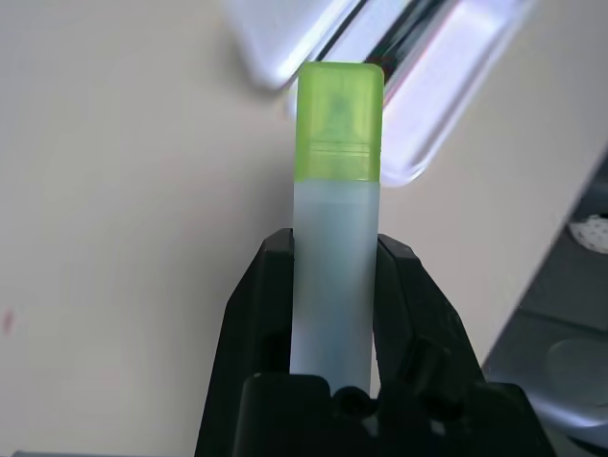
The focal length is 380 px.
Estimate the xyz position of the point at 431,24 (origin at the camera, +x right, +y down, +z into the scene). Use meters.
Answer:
(0.079, -0.127, 0.234)

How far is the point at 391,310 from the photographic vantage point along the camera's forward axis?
0.093m

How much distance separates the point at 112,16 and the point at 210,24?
62 millimetres

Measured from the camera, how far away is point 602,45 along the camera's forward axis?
0.769ft

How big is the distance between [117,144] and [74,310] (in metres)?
0.094

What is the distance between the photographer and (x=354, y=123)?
107 mm

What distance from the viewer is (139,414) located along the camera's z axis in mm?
183

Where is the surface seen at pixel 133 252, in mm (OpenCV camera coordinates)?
(-91, 13, 202)

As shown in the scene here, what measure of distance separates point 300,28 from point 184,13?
0.080 meters

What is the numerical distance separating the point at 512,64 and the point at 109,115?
245mm

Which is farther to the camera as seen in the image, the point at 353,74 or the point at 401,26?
the point at 401,26

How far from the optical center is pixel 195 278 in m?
0.199

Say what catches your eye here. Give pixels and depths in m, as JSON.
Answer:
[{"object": "stick", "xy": [334, 287], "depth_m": 0.107}]

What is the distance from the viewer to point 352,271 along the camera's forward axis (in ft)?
0.354

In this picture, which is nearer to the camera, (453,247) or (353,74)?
(353,74)

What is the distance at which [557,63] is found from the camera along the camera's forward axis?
23.2 cm

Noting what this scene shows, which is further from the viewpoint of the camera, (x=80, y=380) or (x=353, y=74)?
(x=80, y=380)

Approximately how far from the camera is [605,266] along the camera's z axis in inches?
25.54
